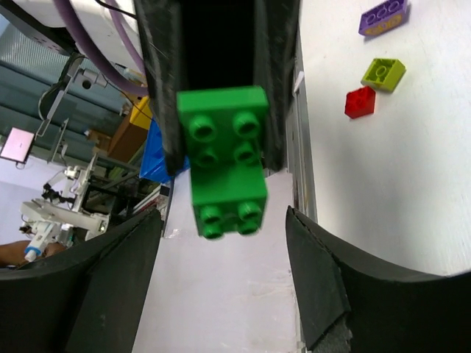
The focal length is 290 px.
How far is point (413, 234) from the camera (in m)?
0.29
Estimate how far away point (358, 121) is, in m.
0.39
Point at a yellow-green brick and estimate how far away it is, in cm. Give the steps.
Pixel: (383, 71)
Edge pixels: (369, 66), (399, 81)
Size in the image = √((399 - 369)² + (81 - 66)²) = 34 px
True size ≈ 4.2 cm
Distance = focal length · true size / size in the image = 290 · 4.2 / 34 = 35.8 cm
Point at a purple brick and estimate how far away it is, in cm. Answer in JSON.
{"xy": [383, 17], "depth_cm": 38.1}
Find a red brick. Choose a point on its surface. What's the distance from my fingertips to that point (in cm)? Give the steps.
Where the fingertips would meet: pixel (223, 212), depth ≈ 14.9 cm
Red brick: pixel (360, 101), depth ≈ 37.2 cm
Forward = object depth - fingertip depth = 37.2 - 14.9 = 22.3 cm
Right of the fingertips ≈ 16.8 cm
Down from the fingertips ≈ -11.9 cm
Distance = √(forward² + right² + down²) = √(22.3² + 16.8² + (-11.9)²) = 30.4 cm
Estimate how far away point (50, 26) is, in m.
0.37
